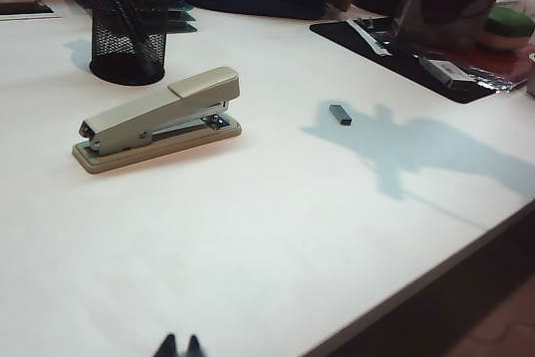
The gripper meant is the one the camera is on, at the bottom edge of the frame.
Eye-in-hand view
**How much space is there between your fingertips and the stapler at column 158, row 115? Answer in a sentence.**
The stapler at column 158, row 115 is 11.6 inches away.

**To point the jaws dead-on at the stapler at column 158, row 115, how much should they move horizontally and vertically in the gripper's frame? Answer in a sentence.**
Move 1.9 inches to the left and 2.4 inches down.

